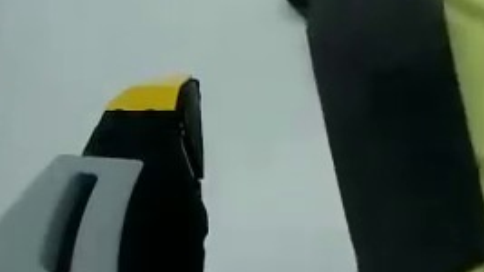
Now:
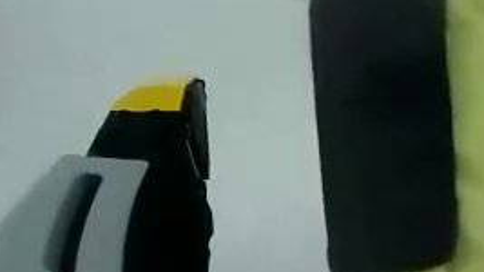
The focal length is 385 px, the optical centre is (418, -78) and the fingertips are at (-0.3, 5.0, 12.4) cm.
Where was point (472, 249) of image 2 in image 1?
out of view
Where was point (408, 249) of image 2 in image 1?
[442, 255]
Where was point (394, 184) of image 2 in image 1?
[418, 192]
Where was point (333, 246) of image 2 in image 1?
[363, 263]
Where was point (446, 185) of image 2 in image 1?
[473, 188]
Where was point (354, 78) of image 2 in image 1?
[363, 93]
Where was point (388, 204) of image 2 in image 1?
[415, 212]
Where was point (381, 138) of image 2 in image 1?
[398, 149]
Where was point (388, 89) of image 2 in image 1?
[400, 100]
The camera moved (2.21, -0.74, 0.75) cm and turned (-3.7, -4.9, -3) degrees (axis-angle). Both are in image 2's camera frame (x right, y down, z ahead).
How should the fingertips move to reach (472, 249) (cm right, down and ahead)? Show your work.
In image 1: out of view, so can't triangulate
Estimated depth ≈ 15.7 cm
Right of the camera ≈ 3.1 cm
Down from the camera ≈ 18.6 cm
From the fingertips = (right, down, depth) - fingertips = (3.1, 18.6, 15.7) - (-0.3, 5.0, 12.4) = (3.4, 13.6, 3.3) cm
Between the fingers? no
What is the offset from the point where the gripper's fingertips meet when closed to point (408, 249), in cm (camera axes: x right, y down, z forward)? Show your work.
In image 1: (442, 255)
Lens distortion: too large to triangulate
Estimated depth ≈ 16.1 cm
Right of the camera ≈ -0.6 cm
Down from the camera ≈ 18.8 cm
From the fingertips = (right, down, depth) - fingertips = (-0.6, 18.8, 16.1) - (-0.3, 5.0, 12.4) = (-0.3, 13.8, 3.7) cm
Between the fingers? no
